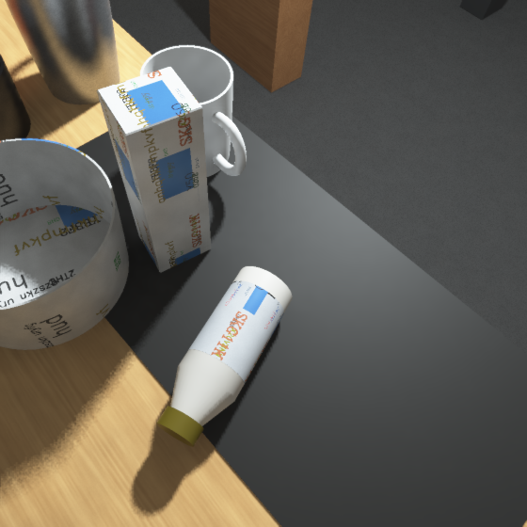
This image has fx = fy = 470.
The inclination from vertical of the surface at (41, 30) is 3°.
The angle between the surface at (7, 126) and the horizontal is 89°.
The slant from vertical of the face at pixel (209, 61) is 0°.
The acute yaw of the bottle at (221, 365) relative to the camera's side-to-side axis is 62°.
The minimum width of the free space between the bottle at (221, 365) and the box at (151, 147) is 5 centimeters.
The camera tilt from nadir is 31°.
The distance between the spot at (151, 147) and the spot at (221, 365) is 15 centimeters.
